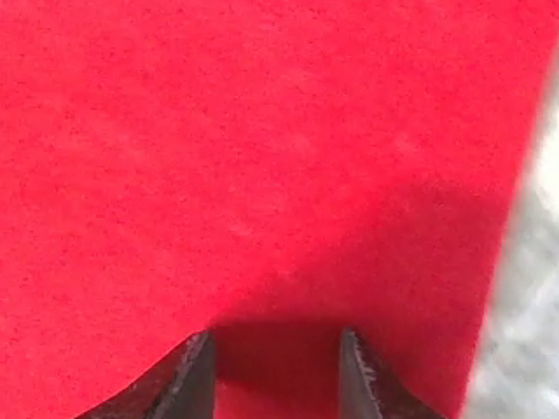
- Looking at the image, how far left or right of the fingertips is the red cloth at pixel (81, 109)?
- About 0.041 meters to the left.
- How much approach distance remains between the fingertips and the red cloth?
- 0.036 meters ahead.
